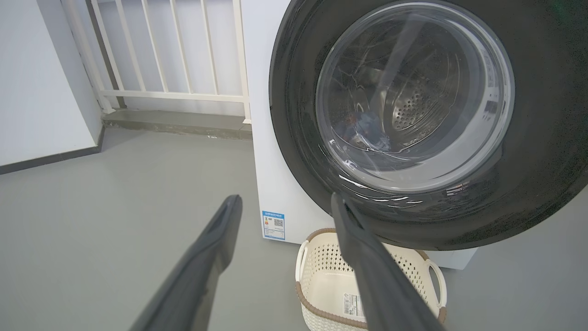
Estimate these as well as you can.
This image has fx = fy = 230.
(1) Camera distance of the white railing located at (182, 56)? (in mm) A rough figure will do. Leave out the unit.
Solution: 1263
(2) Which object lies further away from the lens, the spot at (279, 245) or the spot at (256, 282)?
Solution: spot at (279, 245)
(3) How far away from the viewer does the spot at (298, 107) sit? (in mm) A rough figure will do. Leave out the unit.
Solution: 440
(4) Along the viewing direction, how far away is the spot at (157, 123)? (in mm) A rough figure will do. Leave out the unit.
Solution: 1444
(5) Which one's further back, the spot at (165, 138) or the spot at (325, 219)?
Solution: spot at (165, 138)
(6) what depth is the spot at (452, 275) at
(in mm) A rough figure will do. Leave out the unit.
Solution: 569
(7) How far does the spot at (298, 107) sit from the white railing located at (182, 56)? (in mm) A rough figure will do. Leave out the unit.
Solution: 1161
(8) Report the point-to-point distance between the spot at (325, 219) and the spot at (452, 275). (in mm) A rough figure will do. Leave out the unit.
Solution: 367
